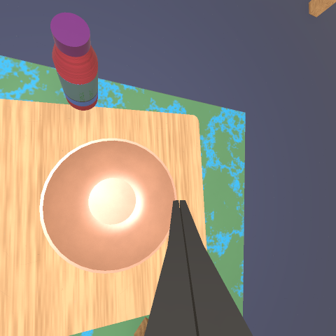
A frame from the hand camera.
**How far left or right, up or down, and forward or back must the fingertips move to reach the bottle?**
To get to the bottle: 9.6cm left, 12.7cm up and 4.4cm forward.

